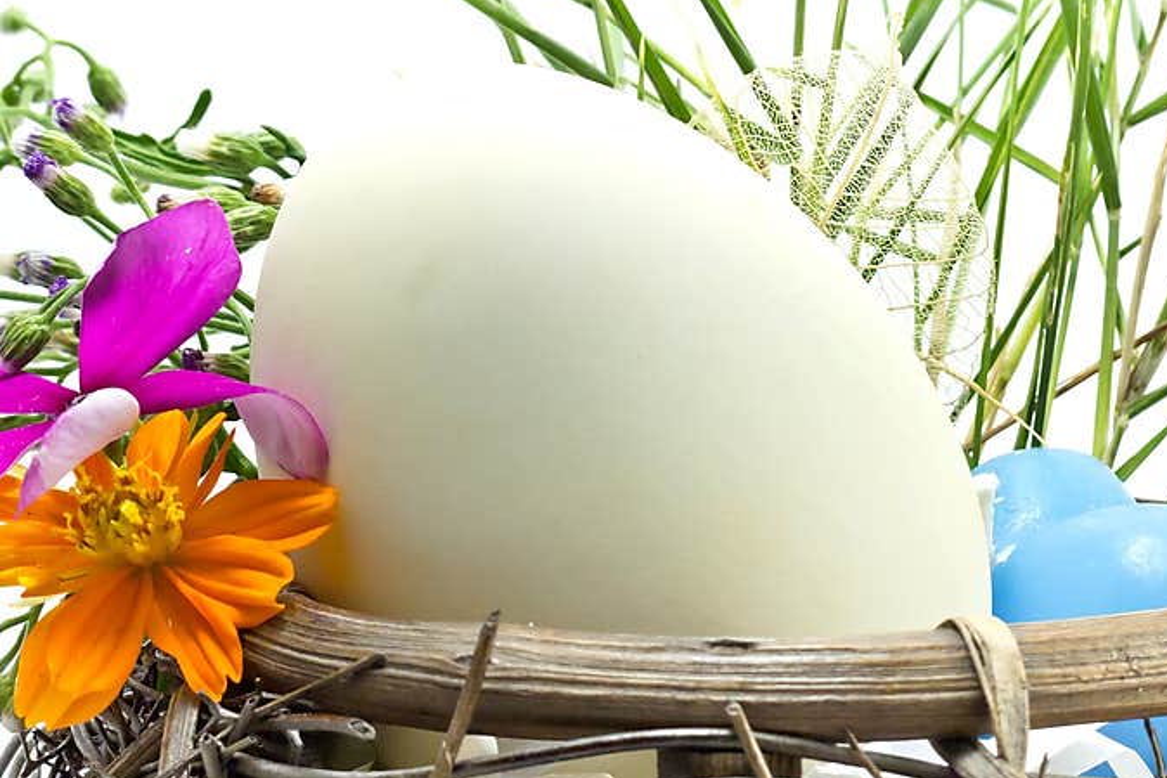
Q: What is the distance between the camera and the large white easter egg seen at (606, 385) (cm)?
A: 21.2cm
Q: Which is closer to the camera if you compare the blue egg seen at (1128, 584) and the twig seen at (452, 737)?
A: The twig
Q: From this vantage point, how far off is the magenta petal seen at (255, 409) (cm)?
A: 21.7cm
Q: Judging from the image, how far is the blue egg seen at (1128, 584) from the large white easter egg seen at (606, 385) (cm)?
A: 5.9cm
